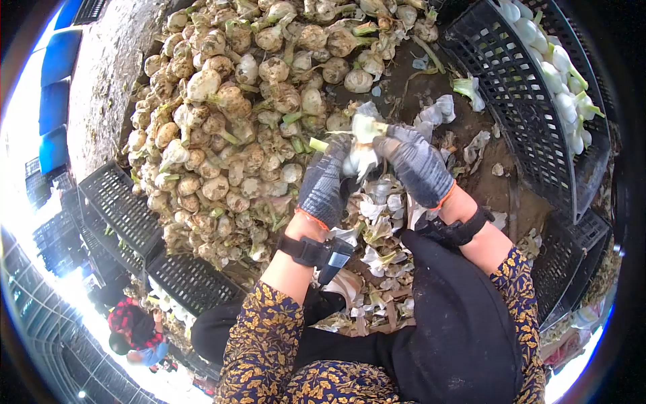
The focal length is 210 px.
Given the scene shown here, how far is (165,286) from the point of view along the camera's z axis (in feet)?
1.698

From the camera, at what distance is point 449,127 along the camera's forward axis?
343 mm

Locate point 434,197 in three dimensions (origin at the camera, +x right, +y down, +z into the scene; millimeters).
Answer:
(137, -4, 202)

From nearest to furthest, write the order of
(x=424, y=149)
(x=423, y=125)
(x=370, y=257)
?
(x=424, y=149)
(x=423, y=125)
(x=370, y=257)

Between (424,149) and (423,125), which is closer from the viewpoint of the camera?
(424,149)

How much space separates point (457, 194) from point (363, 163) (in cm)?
12.3

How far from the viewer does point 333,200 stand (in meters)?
0.267

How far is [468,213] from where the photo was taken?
0.616ft

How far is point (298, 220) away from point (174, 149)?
265 millimetres

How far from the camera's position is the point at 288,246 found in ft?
0.866

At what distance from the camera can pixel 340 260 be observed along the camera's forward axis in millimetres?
289

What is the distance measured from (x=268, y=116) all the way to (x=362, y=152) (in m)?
0.214

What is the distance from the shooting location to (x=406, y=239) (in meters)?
0.289

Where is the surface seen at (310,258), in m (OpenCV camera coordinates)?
(-0.002, 0.074, 0.263)

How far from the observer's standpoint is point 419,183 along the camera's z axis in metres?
0.201

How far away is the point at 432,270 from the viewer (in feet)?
0.718

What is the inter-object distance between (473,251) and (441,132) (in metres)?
0.277

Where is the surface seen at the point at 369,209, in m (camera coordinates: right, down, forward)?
(0.119, 0.017, 0.418)

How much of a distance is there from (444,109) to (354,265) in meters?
0.467

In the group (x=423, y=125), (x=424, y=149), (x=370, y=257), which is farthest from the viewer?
(x=370, y=257)

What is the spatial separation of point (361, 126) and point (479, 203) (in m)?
0.404

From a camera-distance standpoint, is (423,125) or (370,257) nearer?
(423,125)
